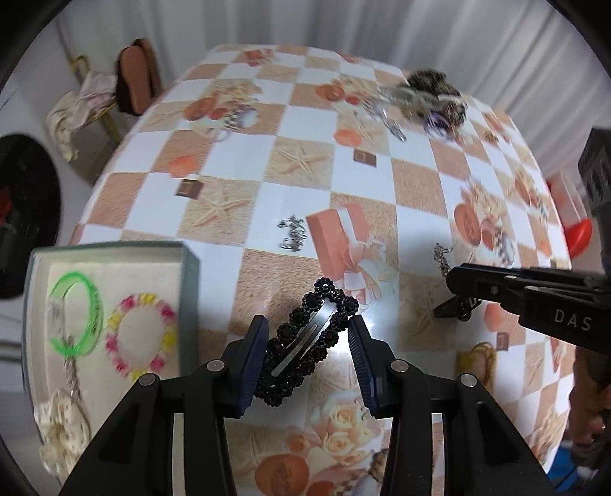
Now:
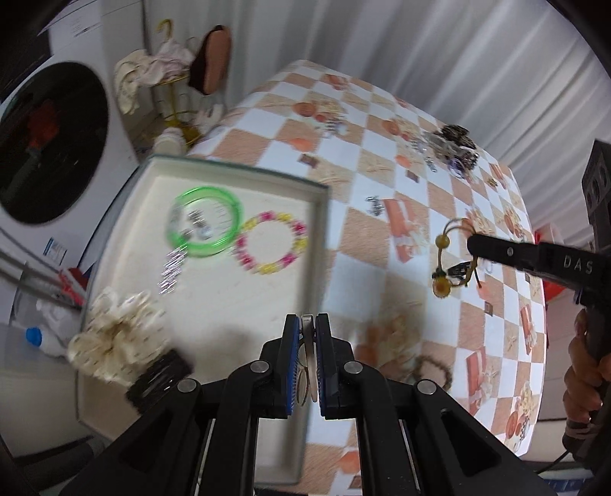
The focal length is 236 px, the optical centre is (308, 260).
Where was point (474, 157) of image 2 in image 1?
[461, 107]
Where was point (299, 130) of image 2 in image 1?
[185, 143]
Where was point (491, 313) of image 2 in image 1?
[506, 346]
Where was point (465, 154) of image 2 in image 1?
[448, 106]
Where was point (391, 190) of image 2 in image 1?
[324, 194]
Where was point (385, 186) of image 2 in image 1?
[314, 190]
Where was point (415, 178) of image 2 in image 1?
[370, 160]
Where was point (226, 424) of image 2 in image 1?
on the gripper
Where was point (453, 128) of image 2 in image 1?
[424, 74]
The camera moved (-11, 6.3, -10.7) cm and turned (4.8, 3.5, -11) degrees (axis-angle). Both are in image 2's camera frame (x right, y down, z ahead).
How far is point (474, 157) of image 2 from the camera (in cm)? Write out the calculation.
Match in image 1: (461, 107)
Lens distortion: too large to triangulate
Estimated depth ≈ 46.5 cm
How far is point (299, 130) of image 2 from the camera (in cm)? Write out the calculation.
Match in image 1: (185, 143)
Lens distortion: too large to triangulate
Estimated depth ≈ 32.1 cm
